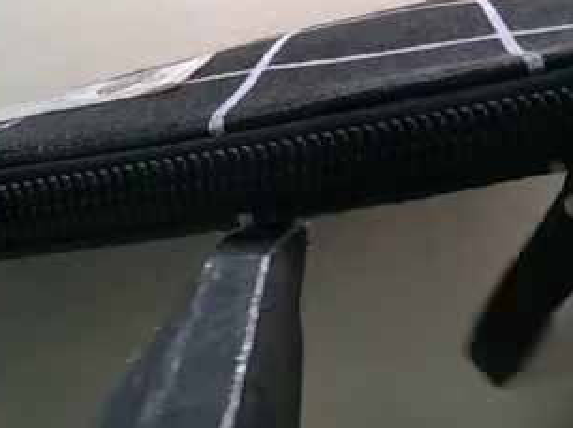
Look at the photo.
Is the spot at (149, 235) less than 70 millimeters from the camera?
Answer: no
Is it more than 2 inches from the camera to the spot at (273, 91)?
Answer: yes
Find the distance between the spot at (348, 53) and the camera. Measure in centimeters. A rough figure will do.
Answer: ~12 centimeters
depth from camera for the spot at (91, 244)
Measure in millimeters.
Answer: ~114 millimeters
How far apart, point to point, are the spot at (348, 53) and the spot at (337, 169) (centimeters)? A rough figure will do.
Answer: ~3 centimeters
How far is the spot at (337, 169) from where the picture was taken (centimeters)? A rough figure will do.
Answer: ~9 centimeters
